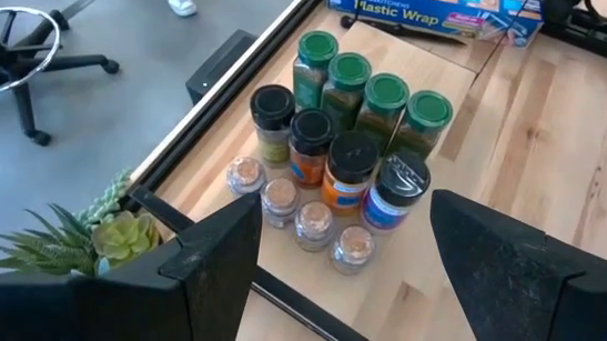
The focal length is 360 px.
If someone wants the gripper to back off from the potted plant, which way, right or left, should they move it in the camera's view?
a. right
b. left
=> a. right
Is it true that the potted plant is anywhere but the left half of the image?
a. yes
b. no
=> b. no
